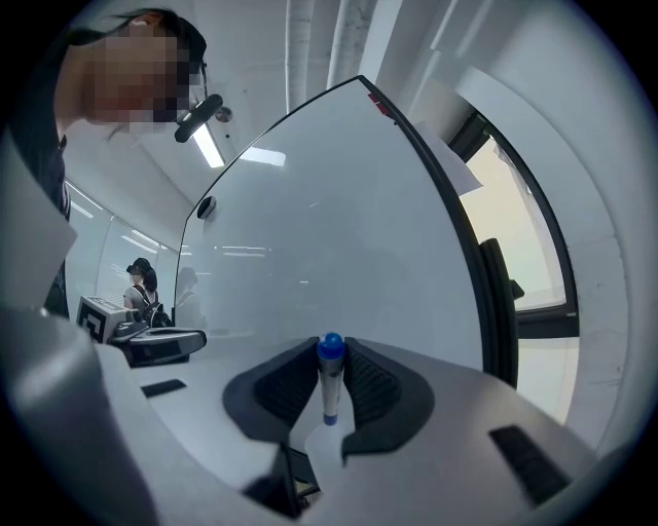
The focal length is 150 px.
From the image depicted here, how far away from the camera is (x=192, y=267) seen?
20.99 inches

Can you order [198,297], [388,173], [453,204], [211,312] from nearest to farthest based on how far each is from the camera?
1. [453,204]
2. [388,173]
3. [211,312]
4. [198,297]

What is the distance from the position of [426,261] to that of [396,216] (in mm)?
68

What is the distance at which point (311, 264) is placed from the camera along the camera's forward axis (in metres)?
0.23

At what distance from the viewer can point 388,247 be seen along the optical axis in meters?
0.18

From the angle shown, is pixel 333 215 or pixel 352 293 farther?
pixel 333 215

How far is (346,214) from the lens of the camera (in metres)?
0.22

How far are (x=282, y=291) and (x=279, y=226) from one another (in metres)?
0.12

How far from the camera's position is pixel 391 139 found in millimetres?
208

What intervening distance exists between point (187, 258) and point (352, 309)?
0.85 m

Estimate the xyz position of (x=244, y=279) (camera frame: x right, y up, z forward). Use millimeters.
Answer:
(-189, -39, 313)

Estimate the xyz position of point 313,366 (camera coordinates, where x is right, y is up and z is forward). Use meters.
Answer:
(-0.012, -0.071, 0.094)

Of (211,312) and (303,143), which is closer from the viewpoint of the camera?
(303,143)

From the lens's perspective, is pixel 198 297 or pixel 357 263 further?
pixel 198 297

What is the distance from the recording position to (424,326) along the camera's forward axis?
0.15m

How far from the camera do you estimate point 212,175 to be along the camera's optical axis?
2228mm

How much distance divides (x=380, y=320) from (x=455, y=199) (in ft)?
0.56

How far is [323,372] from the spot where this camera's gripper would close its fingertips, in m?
0.03

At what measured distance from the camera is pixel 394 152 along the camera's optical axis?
0.661 feet

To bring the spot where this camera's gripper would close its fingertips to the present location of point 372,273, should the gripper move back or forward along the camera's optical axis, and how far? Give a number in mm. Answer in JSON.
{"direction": "forward", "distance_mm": 80}

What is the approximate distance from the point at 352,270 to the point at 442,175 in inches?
6.94

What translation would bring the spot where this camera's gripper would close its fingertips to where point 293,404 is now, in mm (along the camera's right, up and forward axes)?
(-14, -28, -38)

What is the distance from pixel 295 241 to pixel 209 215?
0.56 meters

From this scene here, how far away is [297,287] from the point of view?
0.781ft

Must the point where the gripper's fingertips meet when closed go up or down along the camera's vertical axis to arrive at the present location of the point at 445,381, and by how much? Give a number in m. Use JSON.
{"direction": "down", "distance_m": 0.085}

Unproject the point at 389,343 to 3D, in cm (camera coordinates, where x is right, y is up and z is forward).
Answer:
(6.8, -9.4, 16.1)

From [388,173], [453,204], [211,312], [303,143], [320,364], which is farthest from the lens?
[211,312]
